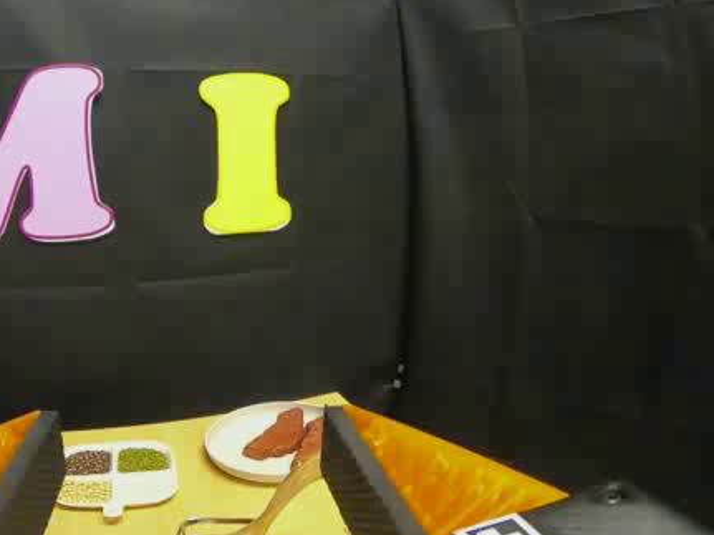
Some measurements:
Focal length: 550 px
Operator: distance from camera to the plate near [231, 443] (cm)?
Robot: 71.6 cm
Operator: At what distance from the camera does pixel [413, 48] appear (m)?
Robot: 1.094 m
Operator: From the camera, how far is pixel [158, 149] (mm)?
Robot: 817 mm
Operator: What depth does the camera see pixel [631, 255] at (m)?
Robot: 0.844 m
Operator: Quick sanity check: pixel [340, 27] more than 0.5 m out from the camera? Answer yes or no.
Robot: yes
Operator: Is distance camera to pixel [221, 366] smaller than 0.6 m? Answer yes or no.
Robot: no
